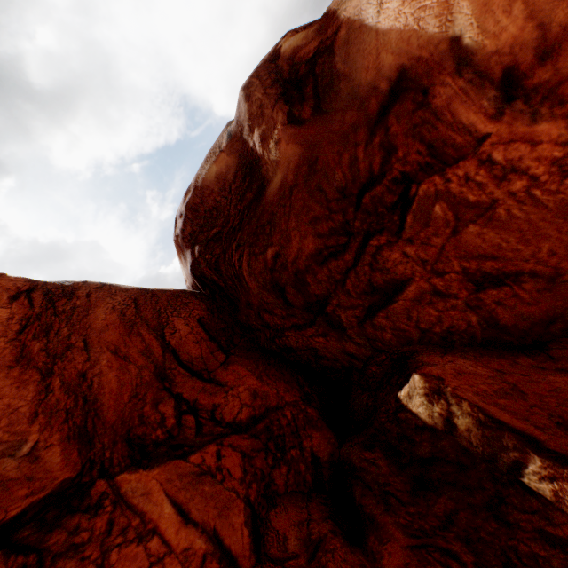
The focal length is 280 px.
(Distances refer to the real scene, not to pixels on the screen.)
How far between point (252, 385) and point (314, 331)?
267cm

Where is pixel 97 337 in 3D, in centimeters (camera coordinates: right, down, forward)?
(-570, 164, 867)

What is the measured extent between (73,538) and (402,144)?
9.64 meters

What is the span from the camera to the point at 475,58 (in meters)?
5.09

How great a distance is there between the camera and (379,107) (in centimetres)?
688

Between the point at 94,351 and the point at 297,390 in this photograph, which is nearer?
the point at 94,351

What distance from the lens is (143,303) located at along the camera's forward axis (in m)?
10.5

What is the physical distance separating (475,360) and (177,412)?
7.45 meters

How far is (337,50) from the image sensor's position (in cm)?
747

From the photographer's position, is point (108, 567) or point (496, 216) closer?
point (108, 567)

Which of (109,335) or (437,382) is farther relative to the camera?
(109,335)

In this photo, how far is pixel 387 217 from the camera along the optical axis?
6695 mm

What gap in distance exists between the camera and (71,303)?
30.3ft

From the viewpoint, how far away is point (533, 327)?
6.59 meters

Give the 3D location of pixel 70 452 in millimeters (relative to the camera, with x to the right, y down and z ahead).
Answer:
(-4498, 3544, 5984)

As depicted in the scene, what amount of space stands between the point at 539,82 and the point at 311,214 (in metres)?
4.95

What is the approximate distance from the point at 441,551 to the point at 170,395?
6.65m

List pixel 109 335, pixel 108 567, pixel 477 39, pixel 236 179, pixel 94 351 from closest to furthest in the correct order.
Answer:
pixel 108 567
pixel 477 39
pixel 94 351
pixel 109 335
pixel 236 179

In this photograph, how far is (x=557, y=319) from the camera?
6332 millimetres

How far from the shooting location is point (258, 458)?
7.36 meters

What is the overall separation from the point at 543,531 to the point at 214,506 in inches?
213

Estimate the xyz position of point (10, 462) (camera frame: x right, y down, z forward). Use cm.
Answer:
(-541, 353, 561)

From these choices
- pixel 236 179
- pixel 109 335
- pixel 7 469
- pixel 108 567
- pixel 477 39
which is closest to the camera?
pixel 108 567
